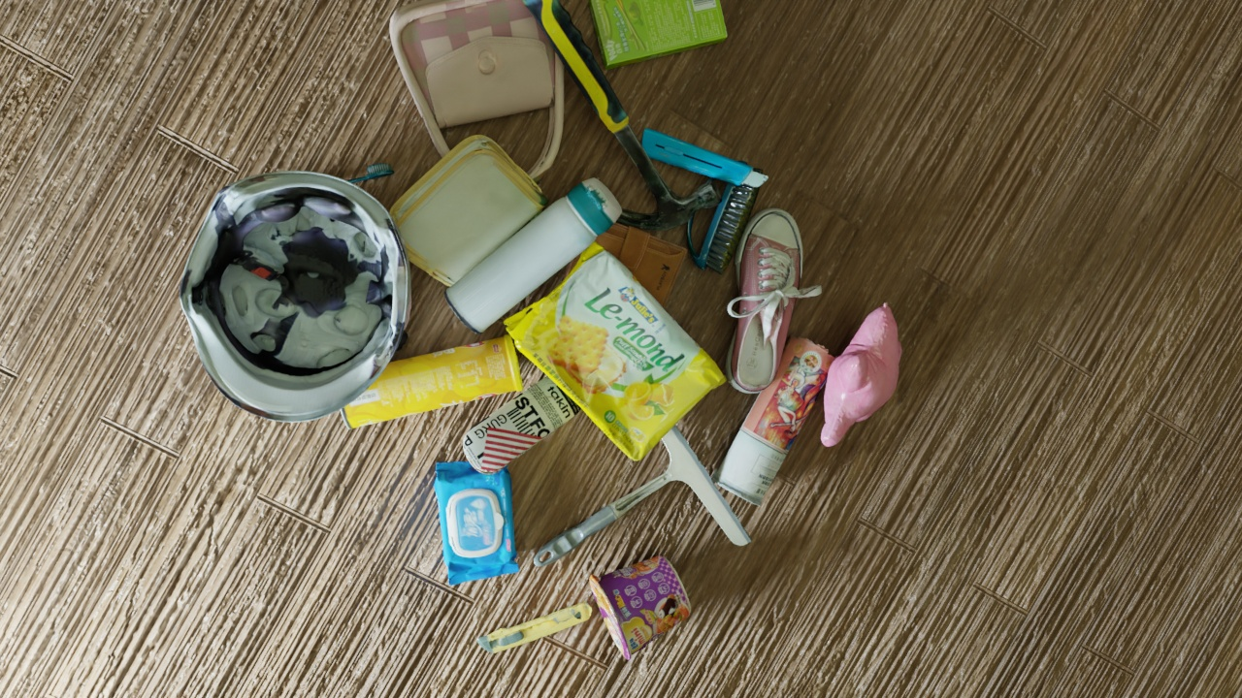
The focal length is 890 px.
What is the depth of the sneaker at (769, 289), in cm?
109.7
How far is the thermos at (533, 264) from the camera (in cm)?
103.6
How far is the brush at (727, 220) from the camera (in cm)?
111.0
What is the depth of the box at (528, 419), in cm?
108.2
